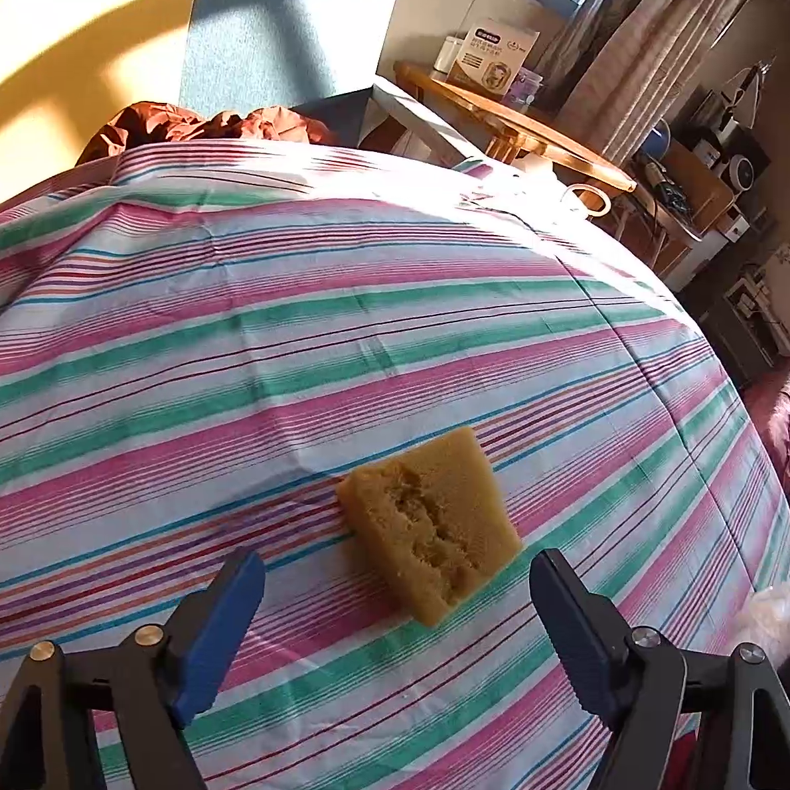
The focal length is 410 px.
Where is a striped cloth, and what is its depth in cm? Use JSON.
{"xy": [138, 376], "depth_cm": 17.3}
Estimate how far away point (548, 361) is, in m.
0.28
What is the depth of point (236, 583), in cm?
9.3
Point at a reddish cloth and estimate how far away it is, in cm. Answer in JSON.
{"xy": [182, 127], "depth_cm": 31.5}
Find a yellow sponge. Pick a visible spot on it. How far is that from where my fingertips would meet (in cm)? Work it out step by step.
Where the fingertips would meet: at (394, 547), depth ≈ 13.1 cm
Yellow sponge: at (425, 510), depth ≈ 15.9 cm
Ahead = object depth - fingertip depth = 15.9 - 13.1 = 2.8 cm
Right of the fingertips ≈ 1.2 cm
Down from the fingertips ≈ -0.7 cm
Straight-line distance = √(ahead² + right² + down²) = √(2.8² + 1.2² + (-0.7)²) = 3.1 cm
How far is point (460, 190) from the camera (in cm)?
37.7
